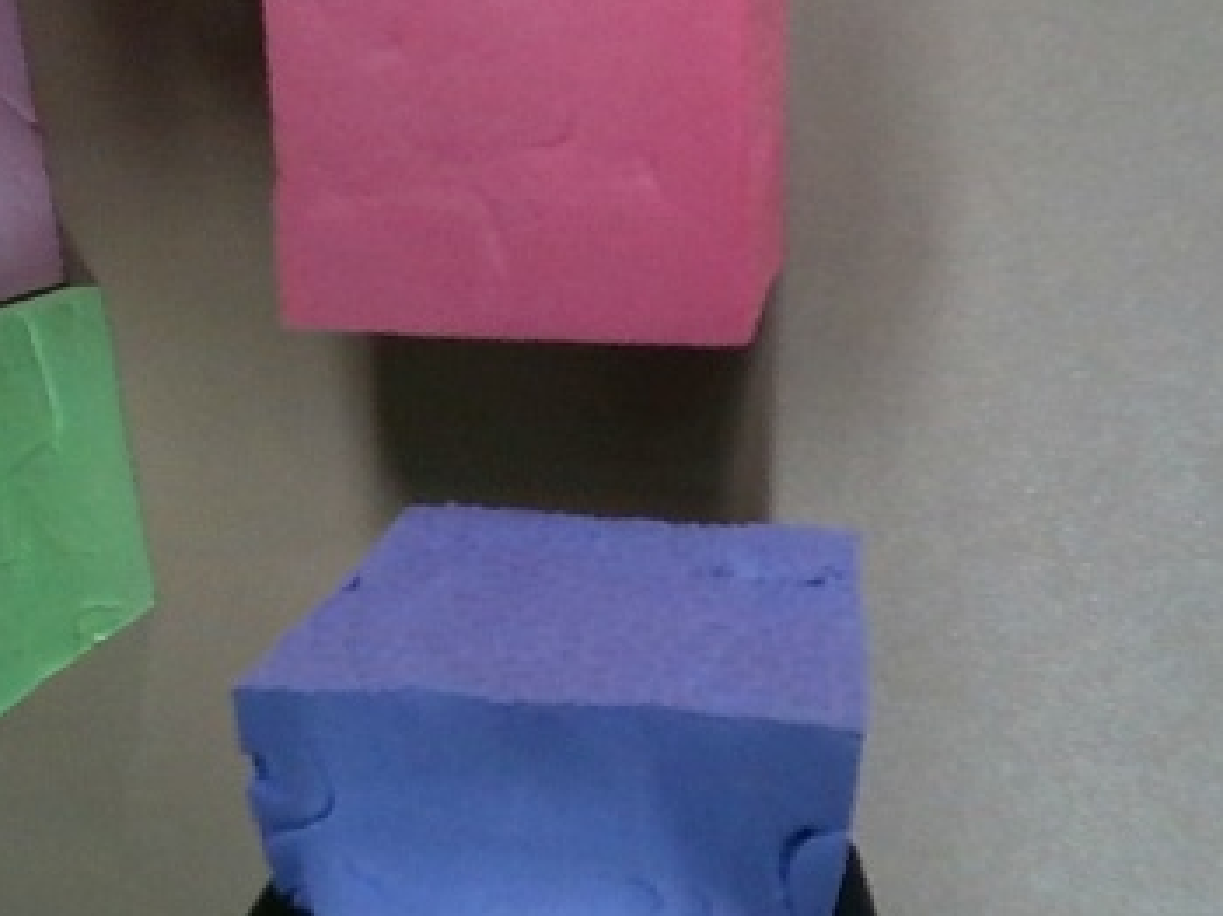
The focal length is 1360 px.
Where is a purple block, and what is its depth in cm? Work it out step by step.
Location: (553, 749)
Opposite edges: (274, 869), (833, 900)
Size in the image = √((833 − 274)² + (900 − 869)²) = 560 px
Actual size ≈ 5.4 cm
Distance from the camera = focal length × actual size ÷ size in the image = 1360 × 5.4 ÷ 560 = 13.1 cm
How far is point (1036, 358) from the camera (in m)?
0.214
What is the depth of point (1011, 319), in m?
0.213
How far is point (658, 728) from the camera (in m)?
0.122
